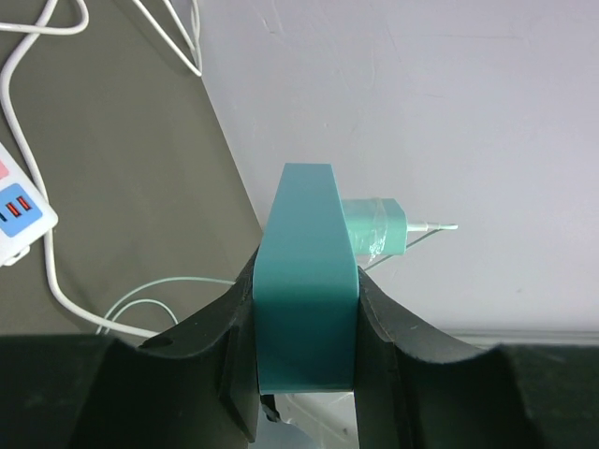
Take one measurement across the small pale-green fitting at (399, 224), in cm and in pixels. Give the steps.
Real span ~ 3.0 cm
Opposite edges: (399, 204), (401, 254)
Span in pixels = sqrt((401 - 399)**2 + (254 - 204)**2) = 50 px
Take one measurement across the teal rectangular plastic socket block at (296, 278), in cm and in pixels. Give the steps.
Real span ~ 3.0 cm
Opposite edges: (253, 278), (357, 278)
Span in pixels = 357 - 253 = 104 px
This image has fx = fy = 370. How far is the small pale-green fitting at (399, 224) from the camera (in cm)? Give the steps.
Distance = focal length * real span / span in pixels = 370 * 3.0 / 50 = 22.2 cm
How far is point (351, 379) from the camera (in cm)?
11.0
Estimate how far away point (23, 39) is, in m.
0.34
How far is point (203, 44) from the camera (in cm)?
61.7
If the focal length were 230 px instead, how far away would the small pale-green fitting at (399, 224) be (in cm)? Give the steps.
Distance = focal length * real span / span in pixels = 230 * 3.0 / 50 = 13.8 cm
